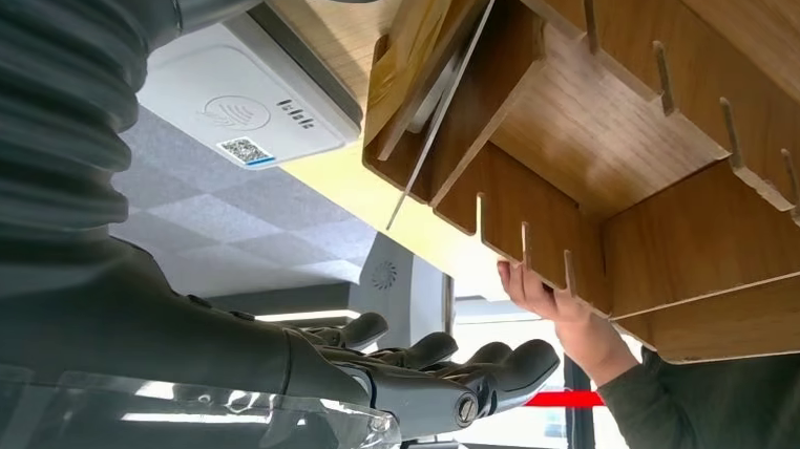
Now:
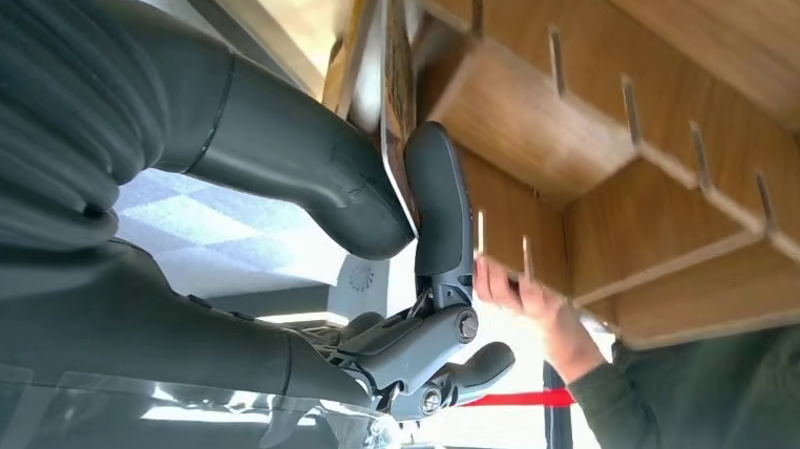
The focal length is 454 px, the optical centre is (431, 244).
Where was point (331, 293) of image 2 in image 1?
[352, 290]
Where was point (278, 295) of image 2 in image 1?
[298, 292]
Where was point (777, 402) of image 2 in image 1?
out of view
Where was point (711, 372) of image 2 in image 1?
[750, 377]
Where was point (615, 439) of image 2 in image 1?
[648, 443]
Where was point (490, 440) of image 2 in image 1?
[510, 438]
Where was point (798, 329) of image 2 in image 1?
out of view
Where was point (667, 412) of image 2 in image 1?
[703, 417]
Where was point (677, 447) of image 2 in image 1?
out of view
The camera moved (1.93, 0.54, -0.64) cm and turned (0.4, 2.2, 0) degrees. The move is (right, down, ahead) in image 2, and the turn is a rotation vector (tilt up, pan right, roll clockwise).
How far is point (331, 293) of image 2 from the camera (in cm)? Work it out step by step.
In image 1: (352, 290)
Lens distortion: small
Corrected for the turn = (352, 290) rotated by (-0.4, -2.2, 0) degrees = (334, 294)
Parallax in x = 334 - 331 = 3 px, too small to triangulate
Estimated depth ~ 315.1 cm
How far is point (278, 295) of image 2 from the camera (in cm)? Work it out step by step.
In image 1: (298, 292)
Lens distortion: small
Corrected for the turn = (298, 292) rotated by (-0.4, -2.2, 0) degrees = (279, 296)
Parallax in x = 279 - 278 = 1 px, too small to triangulate
Estimated depth ~ 334.3 cm
